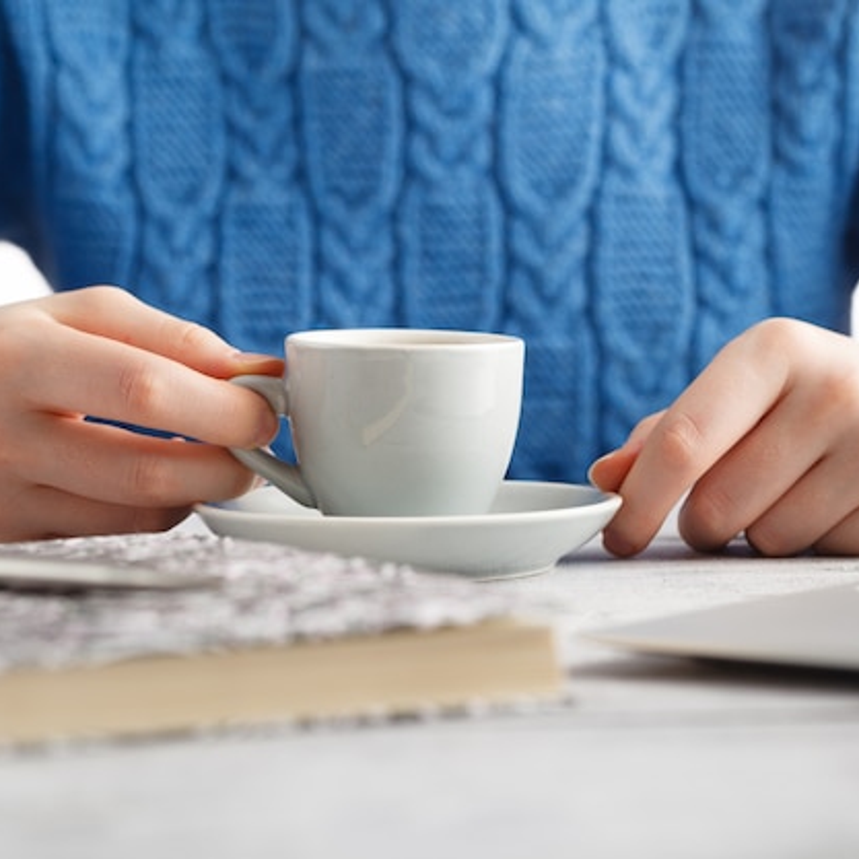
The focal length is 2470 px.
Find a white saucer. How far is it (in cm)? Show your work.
Pixel: (431, 538)
Edges: (204, 522), (600, 530)
Size in pixels = √((600 − 204)² + (530 − 522)²) = 396 px
True size ≈ 11.6 cm
Distance = focal length × true size / size in pixels = 2470 × 11.6 / 396 = 72.4 cm
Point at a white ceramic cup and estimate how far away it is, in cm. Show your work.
Pixel: (394, 421)
Edges: (231, 452), (520, 410)
Size in pixels = √((520 − 231)² + (452 − 410)²) = 292 px
True size ≈ 9.0 cm
Distance = focal length × true size / size in pixels = 2470 × 9.0 / 292 = 76.1 cm
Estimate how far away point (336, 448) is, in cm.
76.7
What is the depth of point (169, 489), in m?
0.78
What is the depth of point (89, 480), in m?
0.79
